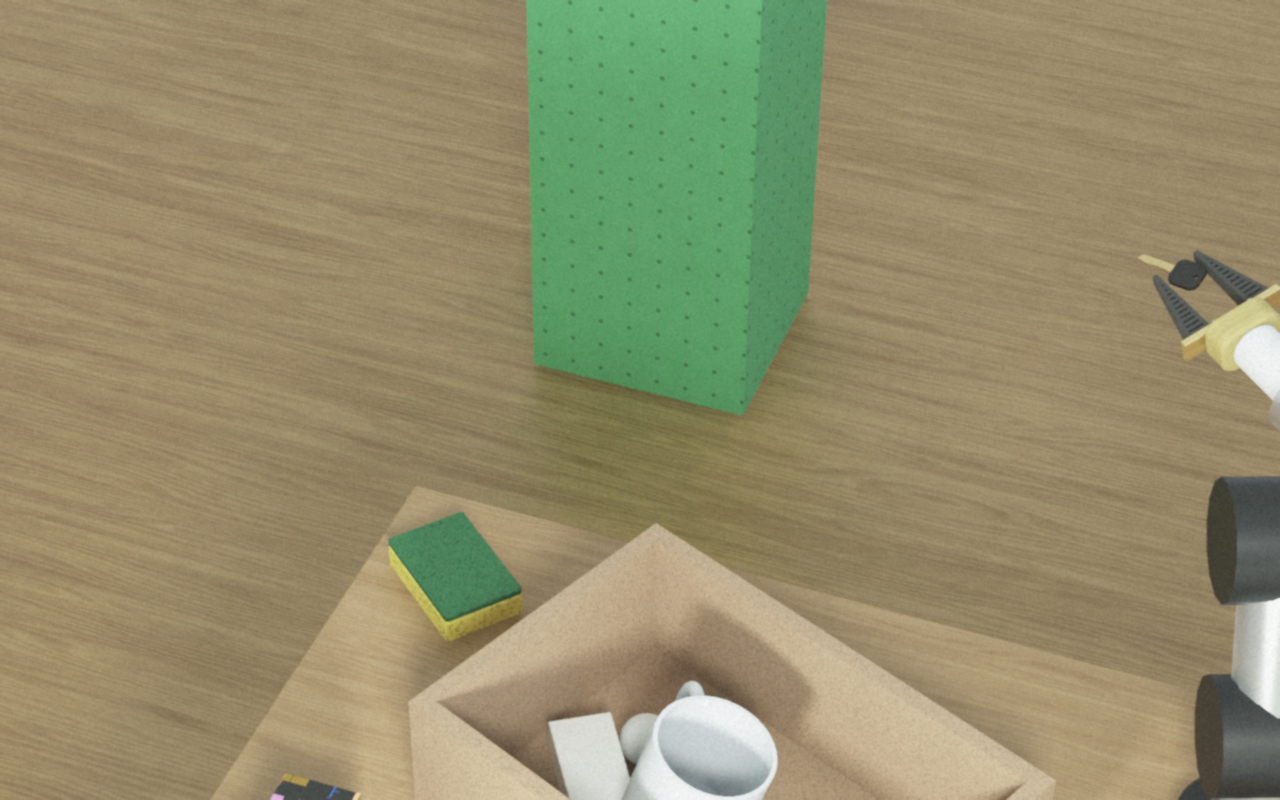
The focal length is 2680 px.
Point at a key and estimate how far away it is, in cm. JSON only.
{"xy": [1179, 272], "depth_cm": 218.3}
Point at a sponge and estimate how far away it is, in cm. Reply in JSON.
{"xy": [455, 576], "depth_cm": 214.7}
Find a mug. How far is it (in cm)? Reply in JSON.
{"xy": [704, 752], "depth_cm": 196.0}
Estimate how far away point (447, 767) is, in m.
1.92
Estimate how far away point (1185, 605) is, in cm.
319.7
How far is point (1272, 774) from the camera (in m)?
1.85
